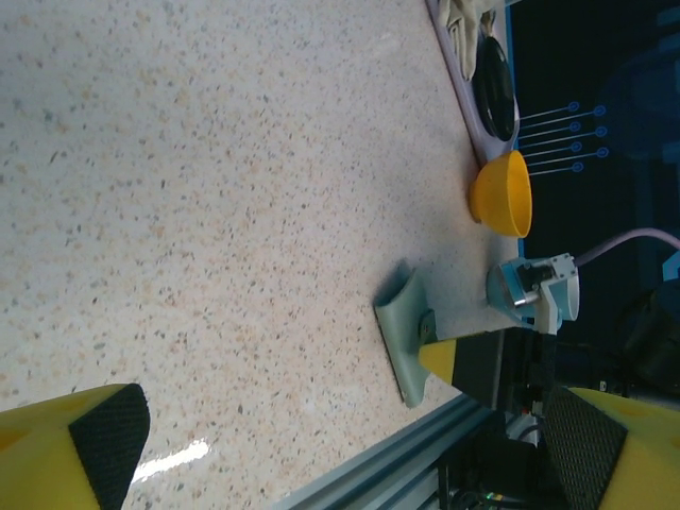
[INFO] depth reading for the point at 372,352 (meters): 0.347
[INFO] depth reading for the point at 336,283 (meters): 0.315
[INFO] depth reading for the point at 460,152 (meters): 0.529
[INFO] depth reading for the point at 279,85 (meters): 0.278
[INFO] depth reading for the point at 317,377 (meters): 0.291
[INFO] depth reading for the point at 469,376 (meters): 0.319
